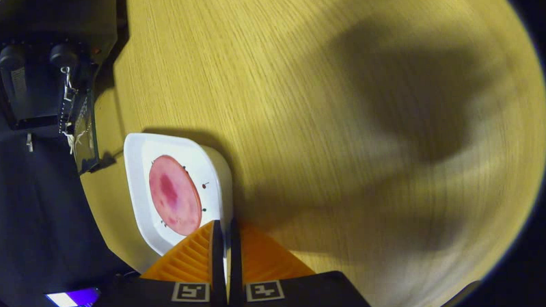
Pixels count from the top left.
1. Range to the spot at (262, 68)?
Options: 46.7 centimetres | 29.8 centimetres | 12.1 centimetres | 18.9 centimetres
12.1 centimetres
2. is the spot at (277, 68) nearer to camera compared to the spot at (119, 70)
Options: Yes | No
Yes
3. The spot at (150, 129) or the spot at (325, 229): which one is farther away from the camera?
Options: the spot at (325, 229) | the spot at (150, 129)
the spot at (150, 129)
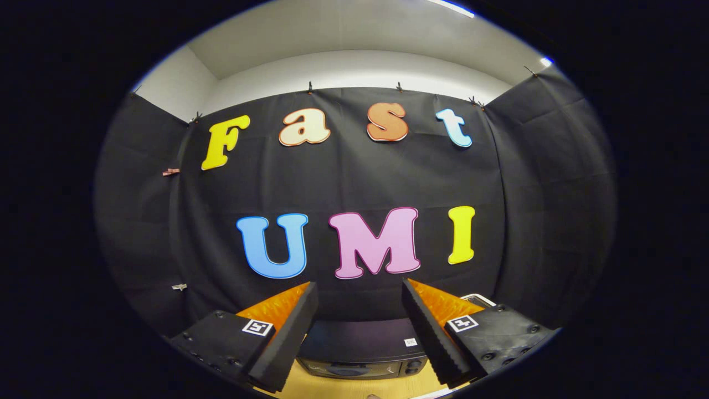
4. Range to the spot at (353, 312)?
Options: 93.3 centimetres | 63.1 centimetres
63.1 centimetres
